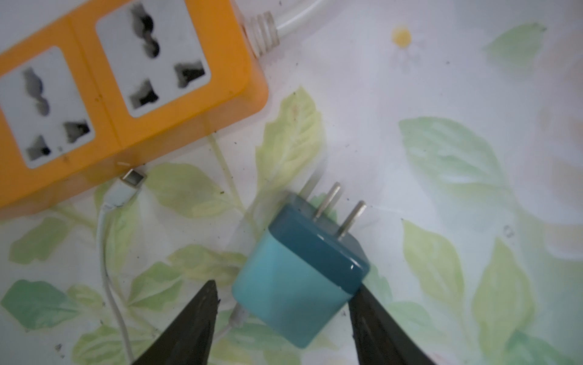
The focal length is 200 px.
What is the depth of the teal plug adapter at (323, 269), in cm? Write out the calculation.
Real span ≈ 4.2 cm
Edge pixels: (267, 230), (356, 291)
Span in the image = √((356 − 267)² + (291 − 230)²) = 108 px
Depth = focal length × real span ÷ span in the image = 200 × 4.2 ÷ 108 = 7.8 cm
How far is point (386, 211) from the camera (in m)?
0.099
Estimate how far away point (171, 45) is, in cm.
7.1
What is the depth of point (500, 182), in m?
0.093
